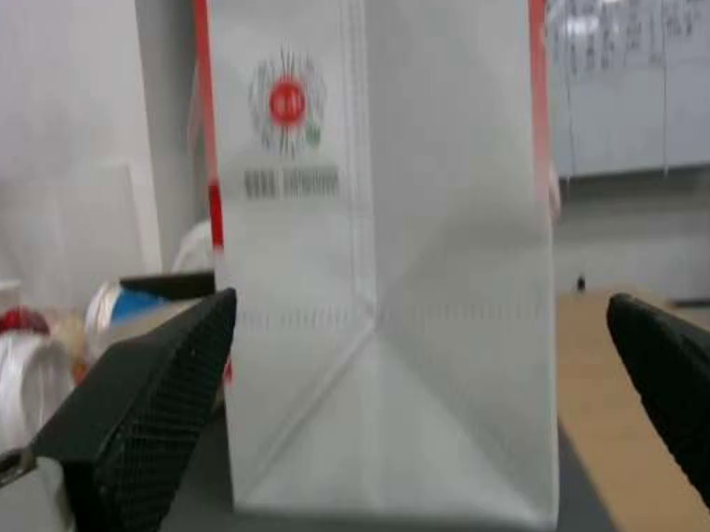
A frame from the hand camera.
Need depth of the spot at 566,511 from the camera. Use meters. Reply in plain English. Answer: The spot at 566,511 has a depth from the camera of 0.267 m.
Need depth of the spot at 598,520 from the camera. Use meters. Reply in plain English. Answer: The spot at 598,520 has a depth from the camera of 0.257 m.
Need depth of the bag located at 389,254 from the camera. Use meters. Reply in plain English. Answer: The bag located at 389,254 has a depth from the camera of 0.241 m.
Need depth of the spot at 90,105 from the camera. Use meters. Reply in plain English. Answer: The spot at 90,105 has a depth from the camera of 0.885 m.
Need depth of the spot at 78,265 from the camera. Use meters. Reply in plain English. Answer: The spot at 78,265 has a depth from the camera of 0.883 m.
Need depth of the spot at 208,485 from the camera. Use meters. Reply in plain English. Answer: The spot at 208,485 has a depth from the camera of 0.347 m.
